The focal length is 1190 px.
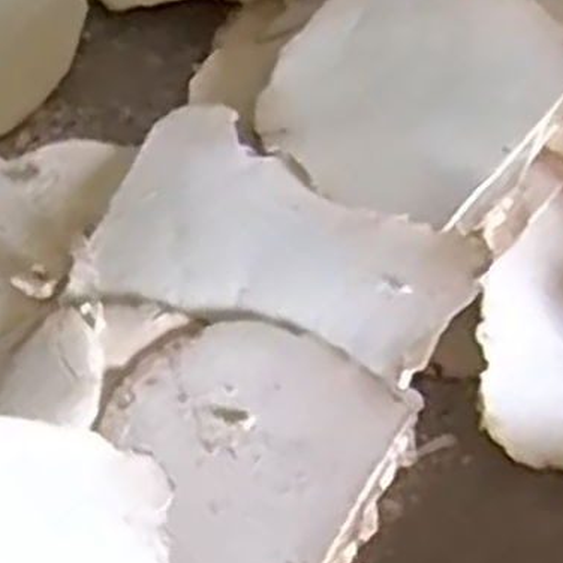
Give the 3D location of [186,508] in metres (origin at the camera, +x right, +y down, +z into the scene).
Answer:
(-0.031, 0.074, 0.386)

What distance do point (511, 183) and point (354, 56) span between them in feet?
0.25

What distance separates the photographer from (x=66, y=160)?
1.501 ft

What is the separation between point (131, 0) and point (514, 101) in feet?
0.65

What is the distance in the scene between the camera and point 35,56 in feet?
1.82

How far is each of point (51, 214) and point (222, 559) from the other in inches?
5.88

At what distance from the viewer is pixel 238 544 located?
1.247 feet

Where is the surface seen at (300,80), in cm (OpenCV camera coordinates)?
(0.7, -7.6, 46.7)

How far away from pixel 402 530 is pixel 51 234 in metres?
0.17

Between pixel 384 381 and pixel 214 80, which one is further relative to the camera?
pixel 214 80

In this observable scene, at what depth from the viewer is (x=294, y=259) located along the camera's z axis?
1.405 feet

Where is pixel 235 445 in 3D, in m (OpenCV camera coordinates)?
(-0.015, 0.055, 0.395)

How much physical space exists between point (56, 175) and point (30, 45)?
126 mm

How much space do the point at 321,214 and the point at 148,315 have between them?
0.07 meters

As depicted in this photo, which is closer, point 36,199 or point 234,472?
point 234,472

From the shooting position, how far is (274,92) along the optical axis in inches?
18.31

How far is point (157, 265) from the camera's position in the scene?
1.391 ft

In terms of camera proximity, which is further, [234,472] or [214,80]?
[214,80]

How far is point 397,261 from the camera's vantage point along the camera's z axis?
43.1 cm

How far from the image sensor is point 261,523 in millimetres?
383

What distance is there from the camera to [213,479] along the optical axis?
390 millimetres
